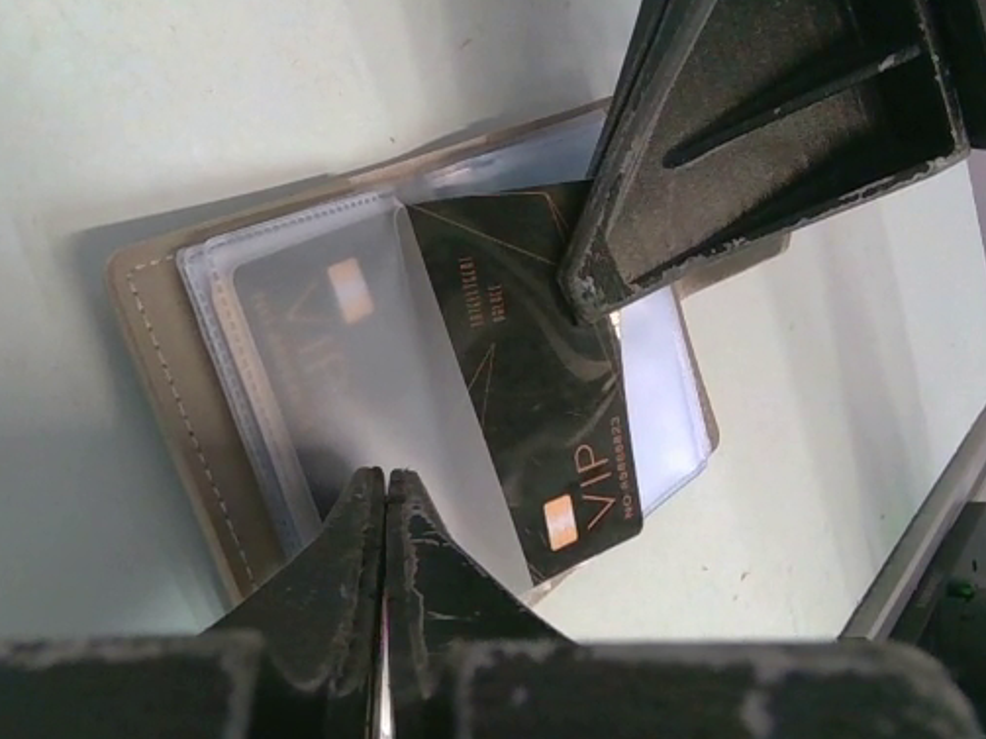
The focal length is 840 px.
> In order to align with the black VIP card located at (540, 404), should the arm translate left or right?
Right.
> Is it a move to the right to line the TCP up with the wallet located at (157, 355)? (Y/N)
N.
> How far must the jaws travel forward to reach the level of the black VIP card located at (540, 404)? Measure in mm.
32 millimetres.
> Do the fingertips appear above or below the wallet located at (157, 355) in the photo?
Below.
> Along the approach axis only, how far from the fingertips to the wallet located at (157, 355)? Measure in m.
0.007 metres.
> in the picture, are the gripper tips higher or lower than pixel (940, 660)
Higher.
